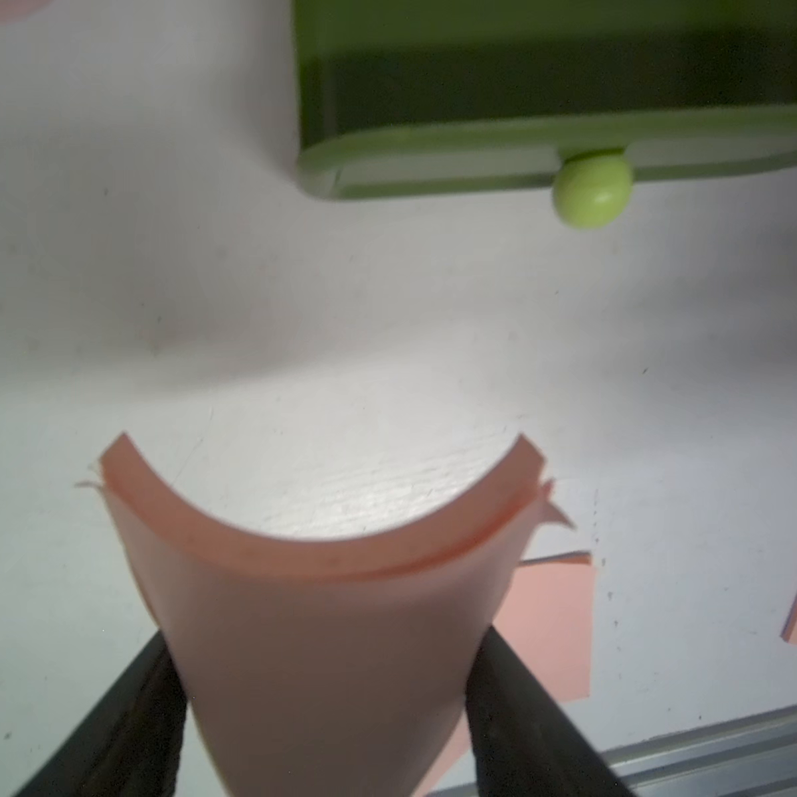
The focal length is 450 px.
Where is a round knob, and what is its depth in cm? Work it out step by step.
Position in the image: (596, 178)
Edge pixels: (552, 193), (631, 189)
Span in pixels = sqrt((631 - 552)^2 + (193 - 189)^2) = 79 px
Actual span ≈ 2.5 cm
Distance = focal length * actual span / span in pixels = 450 * 2.5 / 79 = 14.2 cm
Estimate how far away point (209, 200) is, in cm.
17.6
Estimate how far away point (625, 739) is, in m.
0.24
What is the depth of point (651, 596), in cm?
22.7
